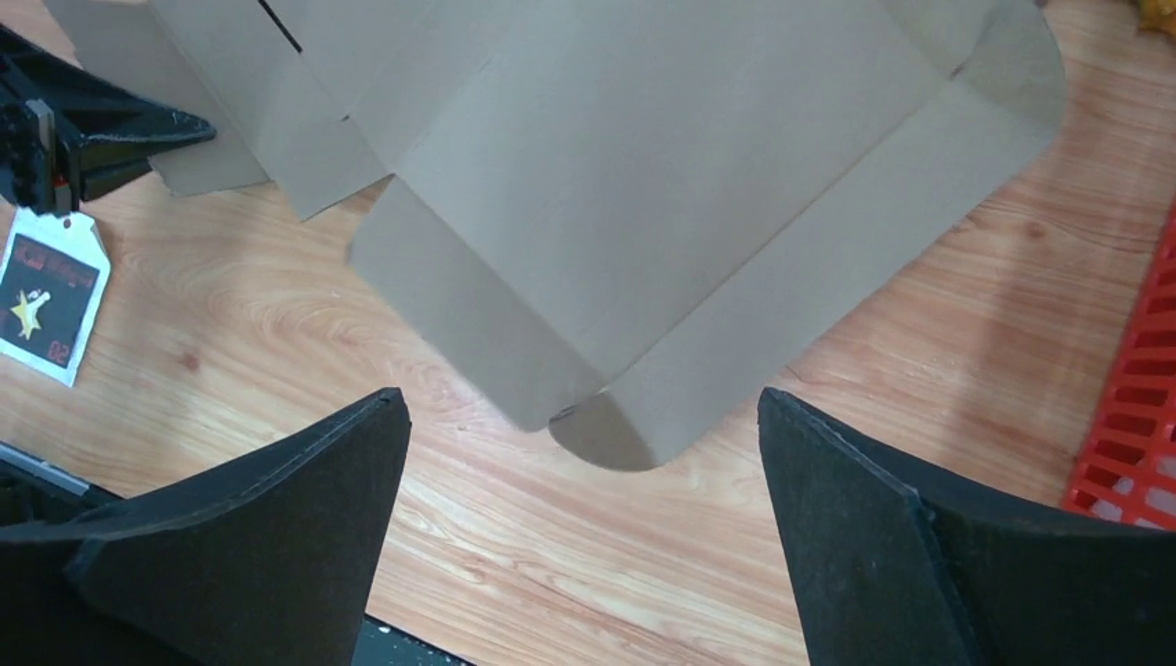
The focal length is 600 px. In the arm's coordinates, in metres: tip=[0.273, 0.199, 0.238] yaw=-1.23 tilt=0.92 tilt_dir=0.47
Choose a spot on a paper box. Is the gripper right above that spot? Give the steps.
Paper box: at (680, 165)
Going straight down, the gripper lands at: (638, 368)
Error right in the picture ~ 0.027 m
Error up in the picture ~ 0.118 m
Picture right, in the arm's axes = (cos(yaw), sin(yaw)) = (cos(-1.23), sin(-1.23)) = (0.334, -0.942)
Picture up, in the arm's axes = (-sin(yaw), cos(yaw)) = (0.942, 0.334)
Move = error right * picture right + error up * picture up = 0.027 * (0.334, -0.942) + 0.118 * (0.942, 0.334) = (0.120, 0.014) m
New position = tip + move = (0.273, 0.199) + (0.120, 0.014) = (0.393, 0.213) m
Length of the move = sqrt(0.120**2 + 0.014**2) = 0.121 m
Lined up (within 0.02 m)? 0.121 >= 0.02, so no
